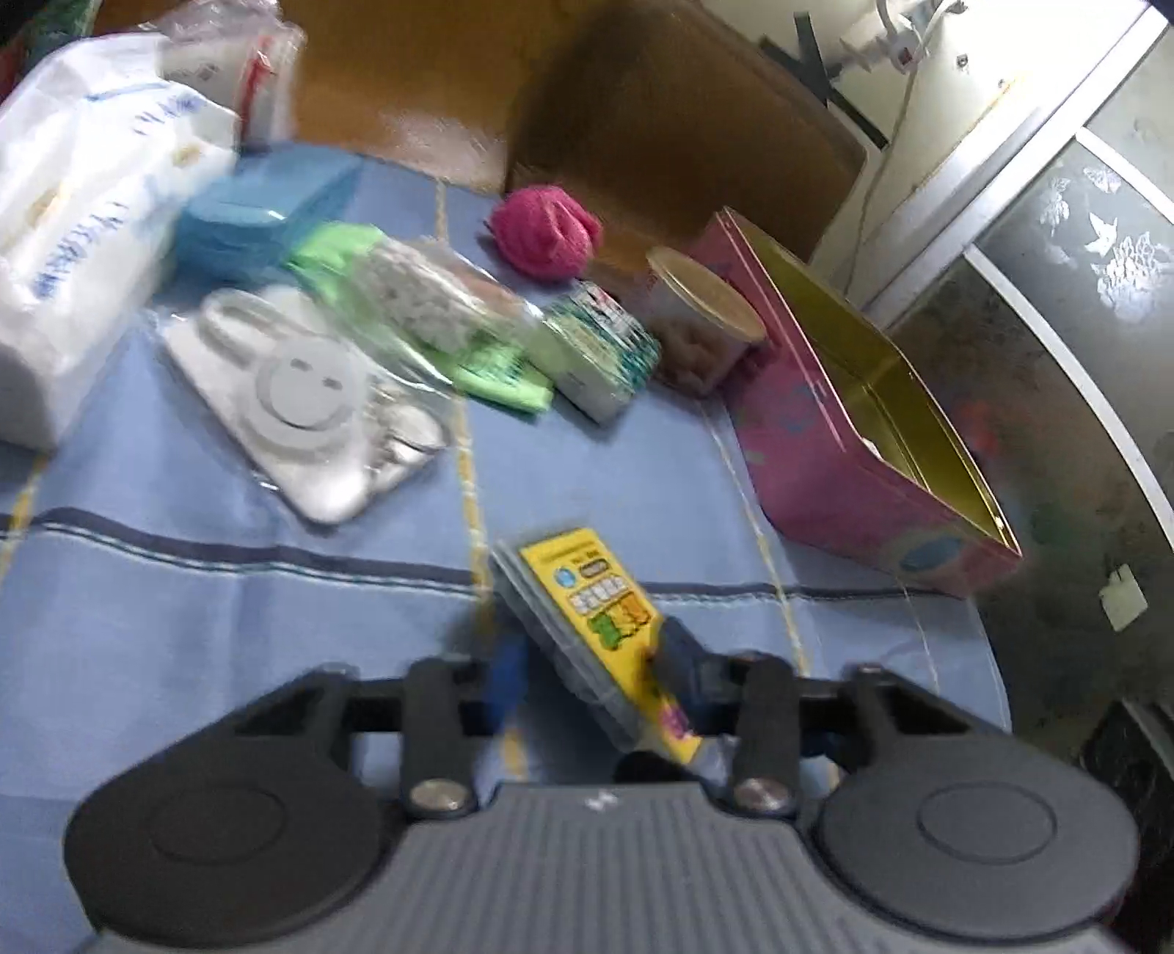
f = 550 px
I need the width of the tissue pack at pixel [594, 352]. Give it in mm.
About 59 mm.
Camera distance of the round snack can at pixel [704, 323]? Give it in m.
Estimated at 0.290 m.
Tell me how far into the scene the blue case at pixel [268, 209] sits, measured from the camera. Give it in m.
It's about 0.160 m away.
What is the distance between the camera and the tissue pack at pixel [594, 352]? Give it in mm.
It's about 241 mm away.
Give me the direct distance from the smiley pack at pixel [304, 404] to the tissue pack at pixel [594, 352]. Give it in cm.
Around 13.1 cm, point to point.
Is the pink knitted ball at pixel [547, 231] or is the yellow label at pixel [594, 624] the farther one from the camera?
The pink knitted ball, by depth.
